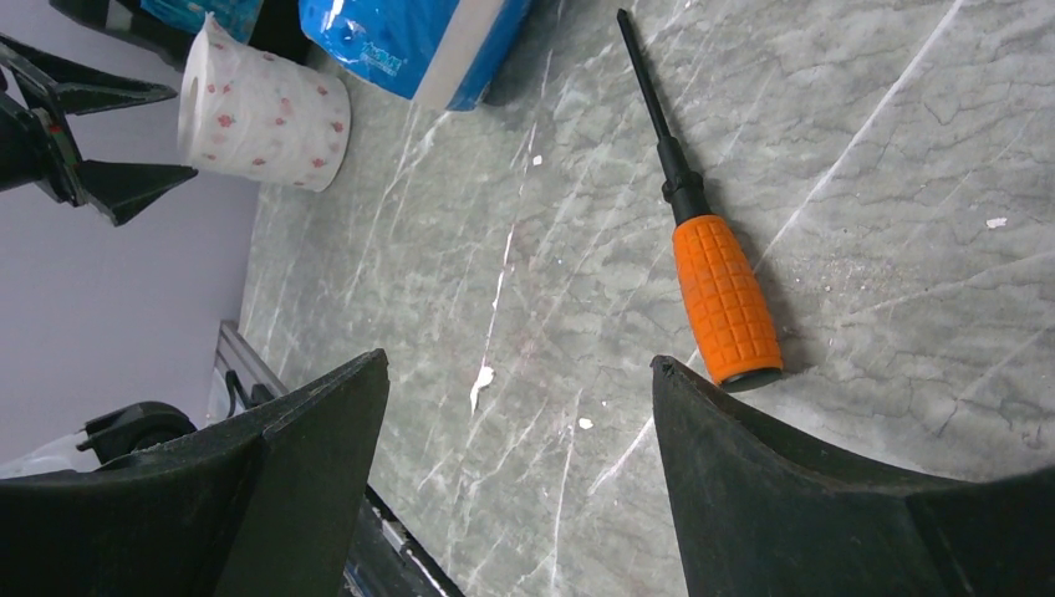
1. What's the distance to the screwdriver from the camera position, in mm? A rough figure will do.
Somewhere near 182 millimetres.
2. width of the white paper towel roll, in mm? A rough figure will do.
Maybe 141 millimetres.
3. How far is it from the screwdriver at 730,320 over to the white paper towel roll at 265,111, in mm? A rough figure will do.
Roughly 410 millimetres.
